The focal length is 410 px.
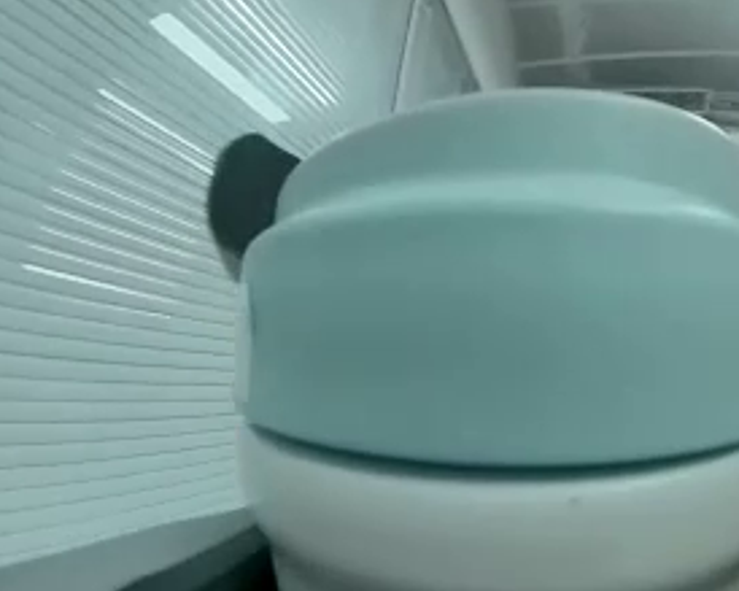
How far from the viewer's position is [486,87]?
6.001 feet

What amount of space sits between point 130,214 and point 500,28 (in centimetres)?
235.1

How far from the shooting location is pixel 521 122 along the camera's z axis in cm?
5.6

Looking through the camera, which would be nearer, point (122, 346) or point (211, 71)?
point (122, 346)

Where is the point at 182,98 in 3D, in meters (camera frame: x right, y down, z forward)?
(-0.269, -0.267, 0.548)

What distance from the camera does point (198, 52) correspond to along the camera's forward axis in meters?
0.557

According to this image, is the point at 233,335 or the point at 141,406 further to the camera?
the point at 233,335

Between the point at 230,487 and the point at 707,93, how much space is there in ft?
10.456

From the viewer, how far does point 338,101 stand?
0.858 meters

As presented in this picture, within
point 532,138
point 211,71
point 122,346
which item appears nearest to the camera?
point 532,138

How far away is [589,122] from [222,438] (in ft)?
2.155

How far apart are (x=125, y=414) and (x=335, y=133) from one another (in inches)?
25.35

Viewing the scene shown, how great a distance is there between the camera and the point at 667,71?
223.9 centimetres

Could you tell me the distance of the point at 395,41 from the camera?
3.470 ft

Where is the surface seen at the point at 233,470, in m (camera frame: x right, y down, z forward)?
(-0.219, 0.264, 0.618)

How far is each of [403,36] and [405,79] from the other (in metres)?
0.132

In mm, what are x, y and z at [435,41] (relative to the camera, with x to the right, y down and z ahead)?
(188, -899, 1310)

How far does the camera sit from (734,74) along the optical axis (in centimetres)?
194.9

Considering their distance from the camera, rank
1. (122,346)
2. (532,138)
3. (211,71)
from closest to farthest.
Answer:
(532,138), (122,346), (211,71)

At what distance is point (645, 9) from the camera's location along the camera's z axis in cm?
188.0

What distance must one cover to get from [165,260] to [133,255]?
4.7 centimetres

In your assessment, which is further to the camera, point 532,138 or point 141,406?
point 141,406

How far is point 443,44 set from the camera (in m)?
1.389
